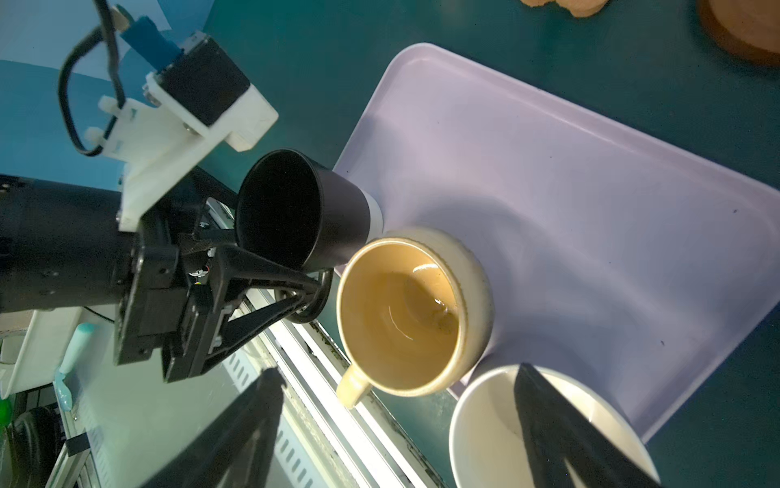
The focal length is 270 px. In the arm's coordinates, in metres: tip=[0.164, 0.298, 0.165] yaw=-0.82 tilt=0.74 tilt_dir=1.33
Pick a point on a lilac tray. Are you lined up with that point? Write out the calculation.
Lilac tray: pixel (621, 238)
Going straight down, the gripper lands at: (470, 313)
Offset right in the picture ≈ 0.106 m
Offset up in the picture ≈ 0.053 m
Picture right, in the arm's axes = (cos(yaw), sin(yaw)) = (cos(-0.82), sin(-0.82)) = (0.682, -0.731)
Picture up, in the arm's axes = (-sin(yaw), cos(yaw)) = (0.731, 0.682)
Move = offset right · picture right + offset up · picture up = 0.106 · (0.682, -0.731) + 0.053 · (0.731, 0.682) = (0.111, -0.041) m
New position = tip + move = (0.164, 0.298) + (0.111, -0.041) = (0.275, 0.257) m
Distance to move = √(0.111² + (-0.041)²) = 0.118 m
Lined up (within 0.02 m)? 0.118 ≥ 0.02, so no
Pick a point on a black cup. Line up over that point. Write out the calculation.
Black cup: pixel (323, 216)
Going straight down, the gripper lands at: (470, 313)
Offset right in the picture ≈ -0.072 m
Offset up in the picture ≈ 0.068 m
Picture right, in the arm's axes = (cos(yaw), sin(yaw)) = (cos(-0.82), sin(-0.82)) = (0.682, -0.731)
Picture up, in the arm's axes = (-sin(yaw), cos(yaw)) = (0.731, 0.682)
Move = offset right · picture right + offset up · picture up = -0.072 · (0.682, -0.731) + 0.068 · (0.731, 0.682) = (0.001, 0.099) m
New position = tip + move = (0.164, 0.298) + (0.001, 0.099) = (0.165, 0.397) m
Distance to move = √(0.001² + 0.099²) = 0.099 m
Already lined up (within 0.02 m)? 0.099 ≥ 0.02, so no
